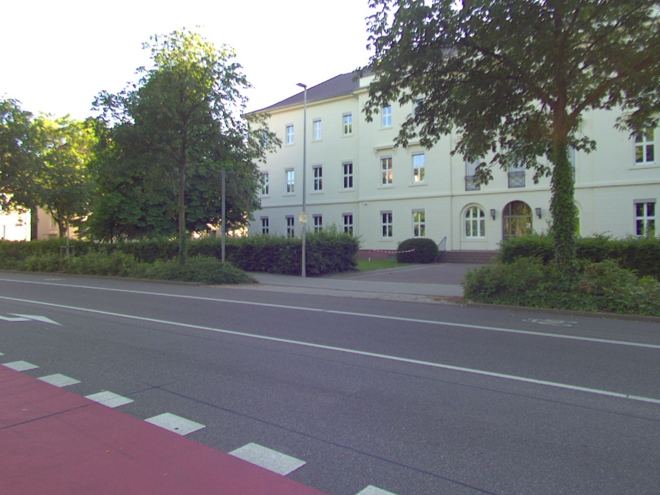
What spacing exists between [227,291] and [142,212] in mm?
18898

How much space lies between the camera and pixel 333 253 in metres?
23.5

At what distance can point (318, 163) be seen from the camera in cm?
4217

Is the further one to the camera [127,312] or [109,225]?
[109,225]

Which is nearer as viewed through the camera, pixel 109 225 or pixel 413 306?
pixel 413 306

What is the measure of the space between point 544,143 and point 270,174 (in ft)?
106

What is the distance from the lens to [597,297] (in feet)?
37.8

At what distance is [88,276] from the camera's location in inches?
875

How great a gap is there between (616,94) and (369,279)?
1305 centimetres

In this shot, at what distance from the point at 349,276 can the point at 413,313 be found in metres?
12.8

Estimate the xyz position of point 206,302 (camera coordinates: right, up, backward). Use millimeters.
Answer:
(-3095, -1346, -12394)

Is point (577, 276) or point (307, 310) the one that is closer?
point (307, 310)

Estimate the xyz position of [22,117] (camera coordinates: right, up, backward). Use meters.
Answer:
(-18.77, 7.68, -28.85)

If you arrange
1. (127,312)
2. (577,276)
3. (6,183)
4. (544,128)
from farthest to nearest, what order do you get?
(6,183)
(544,128)
(577,276)
(127,312)

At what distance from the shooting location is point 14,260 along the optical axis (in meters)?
28.3

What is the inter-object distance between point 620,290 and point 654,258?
210 inches

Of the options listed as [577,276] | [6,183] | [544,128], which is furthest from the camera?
[6,183]

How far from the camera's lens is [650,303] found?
10904 mm

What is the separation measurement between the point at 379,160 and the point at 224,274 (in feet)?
73.7

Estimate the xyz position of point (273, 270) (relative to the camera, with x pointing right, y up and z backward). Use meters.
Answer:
(-2.70, -1.02, -23.47)

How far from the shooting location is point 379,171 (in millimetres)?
38354

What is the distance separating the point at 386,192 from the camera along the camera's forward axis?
38.0 meters

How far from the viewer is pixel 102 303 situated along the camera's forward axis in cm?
1200
